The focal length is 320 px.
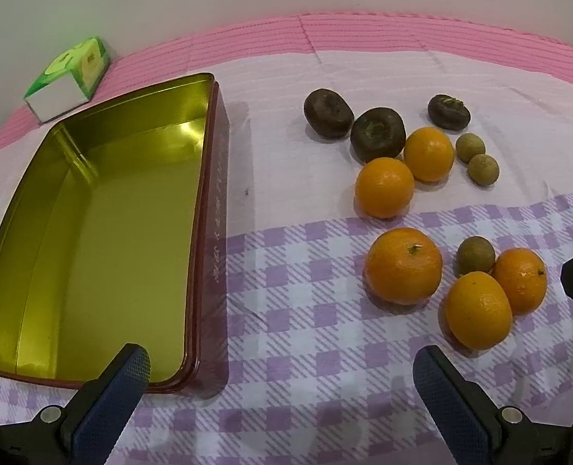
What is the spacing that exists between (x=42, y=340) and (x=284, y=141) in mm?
241

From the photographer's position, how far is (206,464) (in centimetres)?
12.5

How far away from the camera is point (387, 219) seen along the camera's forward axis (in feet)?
0.637

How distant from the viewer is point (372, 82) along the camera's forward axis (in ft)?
0.931

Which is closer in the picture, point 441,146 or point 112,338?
point 112,338

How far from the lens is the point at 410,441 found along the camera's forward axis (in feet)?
0.403

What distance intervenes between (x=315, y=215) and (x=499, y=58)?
395mm

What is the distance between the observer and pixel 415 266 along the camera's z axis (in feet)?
0.469

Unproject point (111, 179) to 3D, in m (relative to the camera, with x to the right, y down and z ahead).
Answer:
(-0.152, -0.048, 0.243)

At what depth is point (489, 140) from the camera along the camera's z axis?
23.0cm

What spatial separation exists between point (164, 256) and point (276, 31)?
35.4 cm

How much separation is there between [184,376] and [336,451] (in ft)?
0.274

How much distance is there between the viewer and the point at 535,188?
0.641 ft

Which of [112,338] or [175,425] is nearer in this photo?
[175,425]

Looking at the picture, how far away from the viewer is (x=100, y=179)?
0.245m

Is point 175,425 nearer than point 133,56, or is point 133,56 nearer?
point 175,425

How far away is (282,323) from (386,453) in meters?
0.089

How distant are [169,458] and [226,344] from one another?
74 millimetres

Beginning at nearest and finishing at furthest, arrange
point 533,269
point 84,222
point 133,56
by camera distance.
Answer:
point 533,269 < point 84,222 < point 133,56

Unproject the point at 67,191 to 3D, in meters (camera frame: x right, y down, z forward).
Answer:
(-0.206, -0.043, 0.245)

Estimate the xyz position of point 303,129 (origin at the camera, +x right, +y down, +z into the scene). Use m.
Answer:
(0.014, -0.085, 0.249)

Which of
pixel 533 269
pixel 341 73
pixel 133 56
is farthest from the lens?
pixel 133 56

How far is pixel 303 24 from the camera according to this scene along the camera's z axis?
38.0cm
